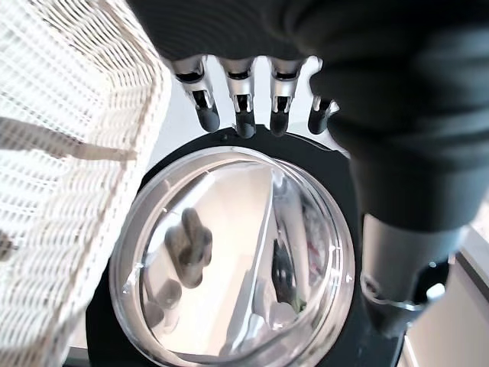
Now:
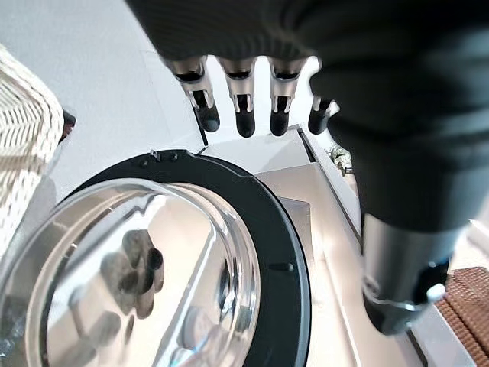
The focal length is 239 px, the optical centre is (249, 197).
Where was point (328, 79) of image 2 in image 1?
on the gripper
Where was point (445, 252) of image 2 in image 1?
on the gripper
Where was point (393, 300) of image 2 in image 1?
on the gripper
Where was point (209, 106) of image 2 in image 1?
on the gripper
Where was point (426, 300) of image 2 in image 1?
on the gripper
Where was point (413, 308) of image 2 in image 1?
on the gripper
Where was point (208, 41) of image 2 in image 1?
on the gripper
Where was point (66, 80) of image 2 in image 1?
hidden
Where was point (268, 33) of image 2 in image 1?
on the gripper
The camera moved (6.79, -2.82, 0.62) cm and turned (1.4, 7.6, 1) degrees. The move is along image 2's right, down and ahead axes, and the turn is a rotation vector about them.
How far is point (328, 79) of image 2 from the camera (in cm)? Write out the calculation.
Same point in image 1: it moves with the camera, so can't triangulate
Depth ≈ 6.0 cm
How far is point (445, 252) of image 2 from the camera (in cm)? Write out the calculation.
Same point in image 1: it moves with the camera, so can't triangulate
Depth ≈ 6.5 cm
